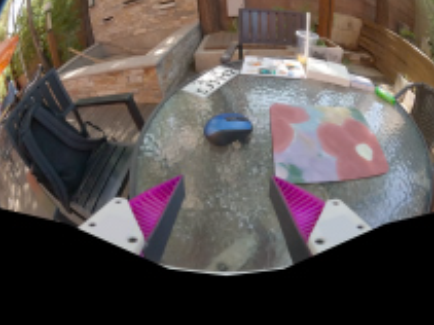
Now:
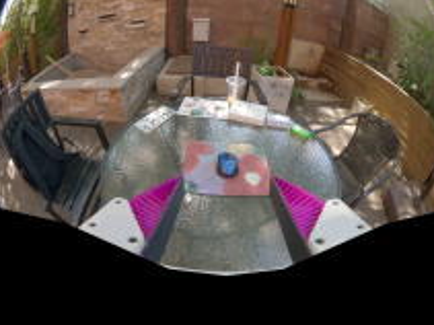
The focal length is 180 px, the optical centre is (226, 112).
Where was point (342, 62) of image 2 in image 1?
[381, 36]
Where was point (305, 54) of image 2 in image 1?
[344, 27]
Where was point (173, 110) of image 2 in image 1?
[235, 69]
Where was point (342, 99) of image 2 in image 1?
[384, 75]
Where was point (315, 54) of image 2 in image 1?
[354, 28]
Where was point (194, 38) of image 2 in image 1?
[229, 13]
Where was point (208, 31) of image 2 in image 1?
[244, 6]
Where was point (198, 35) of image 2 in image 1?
[233, 11]
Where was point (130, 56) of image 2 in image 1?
[163, 36]
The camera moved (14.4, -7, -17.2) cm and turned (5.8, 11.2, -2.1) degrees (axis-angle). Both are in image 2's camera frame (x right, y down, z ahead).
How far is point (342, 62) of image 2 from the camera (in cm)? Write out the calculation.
Same point in image 1: (381, 36)
Lens distortion: too large to triangulate
Estimated depth ≈ 276.8 cm
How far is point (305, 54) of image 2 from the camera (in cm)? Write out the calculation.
Same point in image 1: (344, 27)
Lens distortion: too large to triangulate
Estimated depth ≈ 337.6 cm
